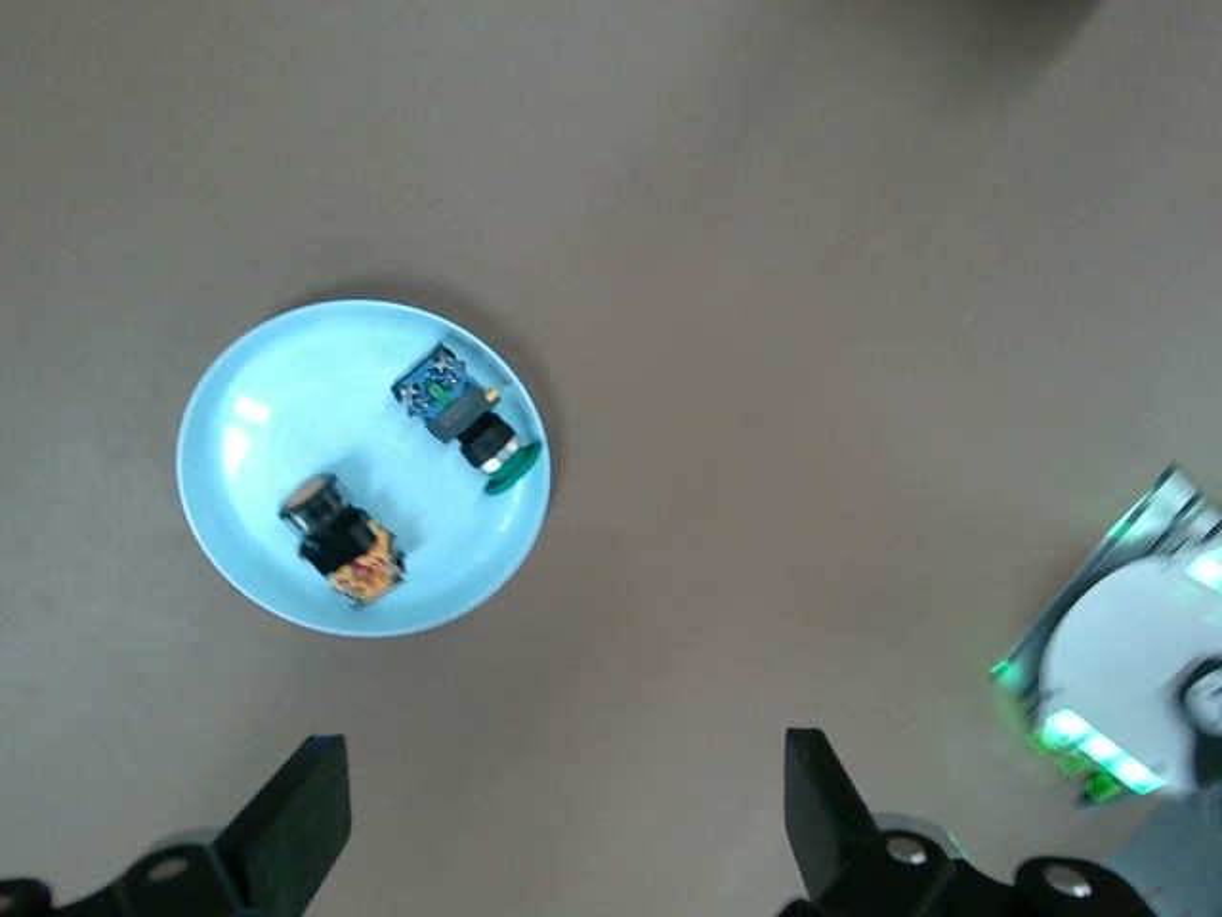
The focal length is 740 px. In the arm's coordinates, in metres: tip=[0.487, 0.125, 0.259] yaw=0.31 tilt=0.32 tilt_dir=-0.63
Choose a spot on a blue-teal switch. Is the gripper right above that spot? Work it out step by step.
Blue-teal switch: at (459, 409)
Spot straight below the gripper: (506, 435)
Error right in the image ≈ -0.023 m
Error up in the image ≈ 0.017 m
Image right, in the arm's axes = (cos(yaw), sin(yaw)) = (cos(0.31), sin(0.31)) = (0.952, 0.305)
Image up, in the arm's axes = (-sin(yaw), cos(yaw)) = (-0.305, 0.952)
Move = error right * image right + error up * image up = -0.023 * (0.952, 0.305) + 0.017 * (-0.305, 0.952) = (-0.027, 0.009) m
Target = tip + move = (0.487, 0.125) + (-0.027, 0.009) = (0.460, 0.134) m
Length of the move = sqrt((-0.027)^2 + 0.009^2) = 0.028 m
Lined up (within 0.02 m)? 0.028 >= 0.02, so no
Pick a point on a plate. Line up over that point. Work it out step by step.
Plate: at (237, 411)
Spot straight below the gripper: (506, 435)
Error right in the image ≈ -0.134 m
Error up in the image ≈ 0.017 m
Image right, in the arm's axes = (cos(yaw), sin(yaw)) = (cos(0.31), sin(0.31)) = (0.952, 0.305)
Image up, in the arm's axes = (-sin(yaw), cos(yaw)) = (-0.305, 0.952)
Move = error right * image right + error up * image up = -0.134 * (0.952, 0.305) + 0.017 * (-0.305, 0.952) = (-0.133, -0.025) m
Target = tip + move = (0.487, 0.125) + (-0.133, -0.025) = (0.354, 0.100) m
Length of the move = sqrt((-0.133)^2 + (-0.025)^2) = 0.135 m
Lined up before moving (within 0.02 m)? 0.135 >= 0.02, so no
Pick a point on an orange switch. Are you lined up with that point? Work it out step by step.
Orange switch: at (344, 543)
Spot straight below the gripper: (506, 435)
Error right in the image ≈ -0.086 m
Error up in the image ≈ -0.050 m
Image right, in the arm's axes = (cos(yaw), sin(yaw)) = (cos(0.31), sin(0.31)) = (0.952, 0.305)
Image up, in the arm's axes = (-sin(yaw), cos(yaw)) = (-0.305, 0.952)
Move = error right * image right + error up * image up = -0.086 * (0.952, 0.305) + (-0.050) * (-0.305, 0.952) = (-0.067, -0.074) m
Target = tip + move = (0.487, 0.125) + (-0.067, -0.074) = (0.420, 0.051) m
Length of the move = sqrt((-0.067)^2 + (-0.074)^2) = 0.100 m
Lined up (within 0.02 m)? 0.100 >= 0.02, so no
